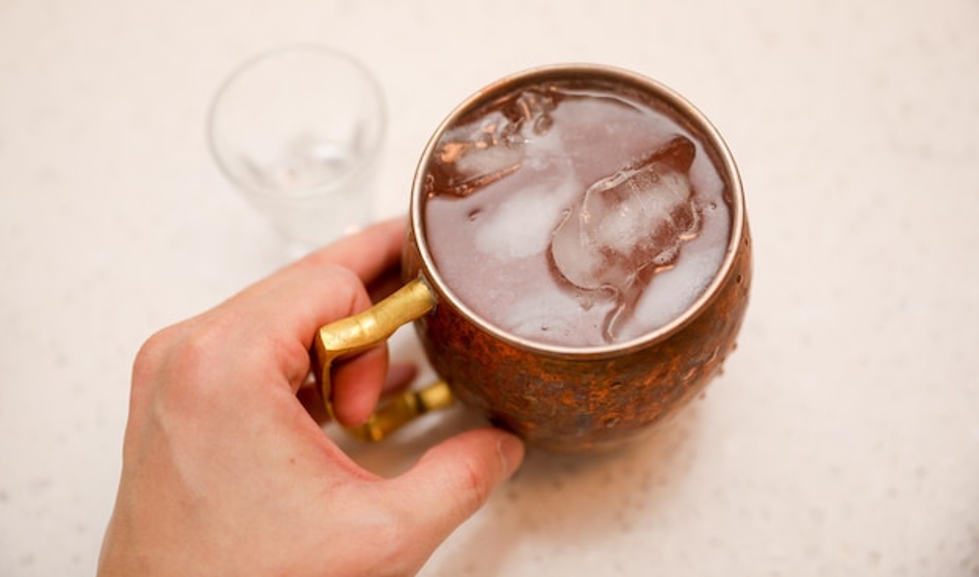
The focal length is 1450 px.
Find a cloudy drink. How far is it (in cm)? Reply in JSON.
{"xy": [576, 216], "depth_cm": 34.7}
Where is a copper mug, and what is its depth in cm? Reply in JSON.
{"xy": [555, 371], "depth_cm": 33.1}
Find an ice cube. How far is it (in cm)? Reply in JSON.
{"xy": [629, 229], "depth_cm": 34.5}
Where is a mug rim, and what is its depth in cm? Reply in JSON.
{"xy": [676, 113], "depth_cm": 35.6}
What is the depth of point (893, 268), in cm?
44.1
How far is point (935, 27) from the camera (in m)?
0.48
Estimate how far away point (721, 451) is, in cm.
41.8
